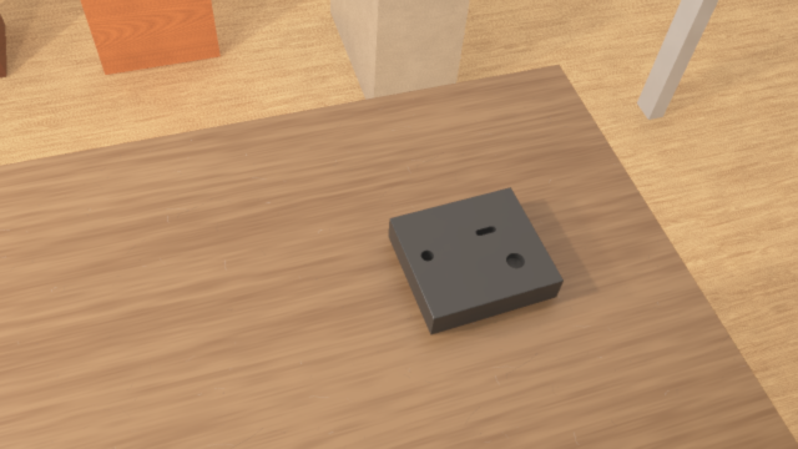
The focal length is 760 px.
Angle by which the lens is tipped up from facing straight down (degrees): 36°
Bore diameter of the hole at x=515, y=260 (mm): 19 mm
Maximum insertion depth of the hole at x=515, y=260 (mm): 10 mm
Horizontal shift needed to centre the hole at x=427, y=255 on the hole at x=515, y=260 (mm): 91 mm
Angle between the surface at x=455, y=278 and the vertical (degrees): 90°
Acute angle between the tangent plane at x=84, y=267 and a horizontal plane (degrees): 0°
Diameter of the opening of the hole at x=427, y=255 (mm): 14 mm
